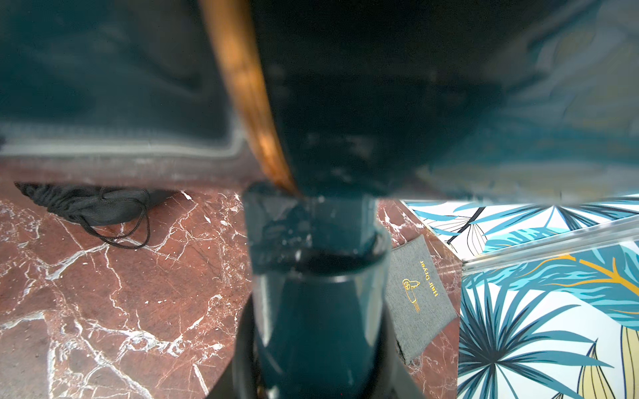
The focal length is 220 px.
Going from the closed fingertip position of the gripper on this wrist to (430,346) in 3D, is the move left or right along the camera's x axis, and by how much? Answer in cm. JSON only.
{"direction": "right", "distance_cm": 27.1}

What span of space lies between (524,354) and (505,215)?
12.12 inches

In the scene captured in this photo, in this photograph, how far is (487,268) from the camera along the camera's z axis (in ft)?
2.304

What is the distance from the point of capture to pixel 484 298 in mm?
657

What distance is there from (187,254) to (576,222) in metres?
0.864

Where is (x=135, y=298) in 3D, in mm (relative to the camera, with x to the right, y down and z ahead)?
(-244, 131, 307)

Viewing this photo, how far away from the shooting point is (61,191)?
0.828 ft

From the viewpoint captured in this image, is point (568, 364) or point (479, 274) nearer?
point (568, 364)

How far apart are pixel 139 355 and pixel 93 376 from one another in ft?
0.142

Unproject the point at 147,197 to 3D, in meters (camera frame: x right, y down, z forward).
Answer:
(-0.224, 0.001, 0.303)

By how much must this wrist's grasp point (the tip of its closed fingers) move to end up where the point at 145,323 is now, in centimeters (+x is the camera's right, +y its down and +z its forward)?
(-22.7, 10.9, 20.7)

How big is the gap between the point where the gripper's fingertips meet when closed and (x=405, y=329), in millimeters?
489

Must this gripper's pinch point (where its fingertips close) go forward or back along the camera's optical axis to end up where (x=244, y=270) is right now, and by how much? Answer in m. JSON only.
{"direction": "forward", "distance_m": 0.295}

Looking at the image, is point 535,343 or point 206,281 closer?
point 206,281

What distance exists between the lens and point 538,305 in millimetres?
543

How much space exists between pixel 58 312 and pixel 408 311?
0.595 metres

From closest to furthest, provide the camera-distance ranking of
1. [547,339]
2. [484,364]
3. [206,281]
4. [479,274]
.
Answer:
[206,281], [547,339], [484,364], [479,274]

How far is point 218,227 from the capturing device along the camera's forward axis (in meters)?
0.398

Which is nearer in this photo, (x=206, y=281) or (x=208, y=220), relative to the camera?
(x=206, y=281)

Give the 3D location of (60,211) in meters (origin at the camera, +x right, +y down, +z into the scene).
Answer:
(-0.294, 0.016, 0.260)

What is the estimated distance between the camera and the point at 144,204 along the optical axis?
0.304 metres

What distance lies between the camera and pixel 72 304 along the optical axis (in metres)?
0.277

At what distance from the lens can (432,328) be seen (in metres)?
0.532

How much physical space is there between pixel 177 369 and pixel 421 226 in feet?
2.158

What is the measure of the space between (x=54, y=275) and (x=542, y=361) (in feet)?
2.830

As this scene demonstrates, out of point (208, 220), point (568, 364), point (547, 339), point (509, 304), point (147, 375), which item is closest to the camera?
point (147, 375)

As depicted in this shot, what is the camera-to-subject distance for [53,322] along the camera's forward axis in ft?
0.866
